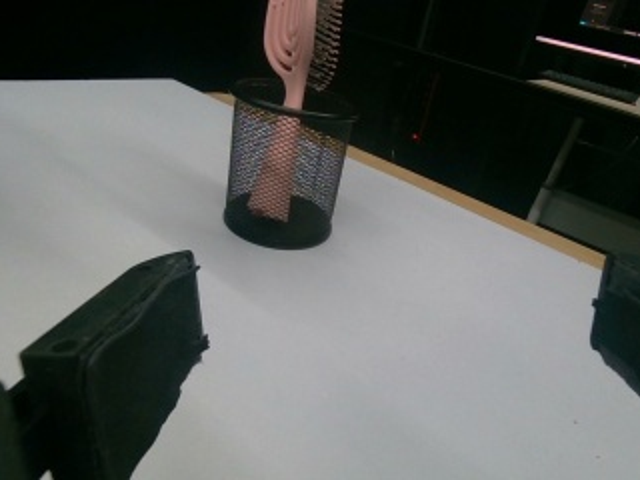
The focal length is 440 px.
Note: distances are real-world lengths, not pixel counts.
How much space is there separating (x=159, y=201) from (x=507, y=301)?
27.0 cm

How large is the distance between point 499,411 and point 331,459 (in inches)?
3.71

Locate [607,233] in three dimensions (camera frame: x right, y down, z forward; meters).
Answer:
(1.086, -0.027, 1.552)

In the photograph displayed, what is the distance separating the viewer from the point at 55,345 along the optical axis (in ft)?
0.192

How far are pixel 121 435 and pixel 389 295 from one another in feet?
0.774

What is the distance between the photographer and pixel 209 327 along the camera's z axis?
23.3 centimetres

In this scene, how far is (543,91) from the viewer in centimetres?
102.4

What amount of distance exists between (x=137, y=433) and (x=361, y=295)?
22.1cm

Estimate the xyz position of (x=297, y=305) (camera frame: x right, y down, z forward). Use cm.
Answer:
(-1.3, 3.9, 26.2)

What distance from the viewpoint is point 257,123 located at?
275mm

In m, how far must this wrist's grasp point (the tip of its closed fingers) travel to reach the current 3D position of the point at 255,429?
0.114

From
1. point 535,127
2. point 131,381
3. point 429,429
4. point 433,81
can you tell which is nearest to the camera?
point 131,381

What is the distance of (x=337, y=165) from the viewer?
0.302 metres

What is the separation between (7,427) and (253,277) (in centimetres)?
22.8

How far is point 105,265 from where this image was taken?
10.35 inches

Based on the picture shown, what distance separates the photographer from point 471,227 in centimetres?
41.1

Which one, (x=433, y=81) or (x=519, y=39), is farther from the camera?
(x=433, y=81)

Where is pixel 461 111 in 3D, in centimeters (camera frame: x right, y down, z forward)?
(59.8, -54.7, 179.5)

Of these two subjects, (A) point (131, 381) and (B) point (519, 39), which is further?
(B) point (519, 39)

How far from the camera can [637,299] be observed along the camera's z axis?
7.0cm

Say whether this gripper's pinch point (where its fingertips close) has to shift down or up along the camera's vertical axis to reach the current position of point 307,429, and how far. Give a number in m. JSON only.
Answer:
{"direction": "down", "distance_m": 0.076}

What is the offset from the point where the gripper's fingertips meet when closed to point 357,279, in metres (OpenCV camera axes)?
(0.007, 0.020, 0.186)

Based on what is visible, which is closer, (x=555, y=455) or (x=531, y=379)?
(x=555, y=455)

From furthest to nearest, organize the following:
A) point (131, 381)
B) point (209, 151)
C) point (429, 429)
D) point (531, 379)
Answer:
point (209, 151) > point (531, 379) > point (429, 429) > point (131, 381)

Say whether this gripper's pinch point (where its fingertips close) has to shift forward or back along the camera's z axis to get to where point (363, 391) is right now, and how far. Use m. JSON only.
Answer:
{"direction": "forward", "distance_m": 0.101}

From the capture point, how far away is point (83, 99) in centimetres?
51.2

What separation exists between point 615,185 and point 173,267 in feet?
6.290
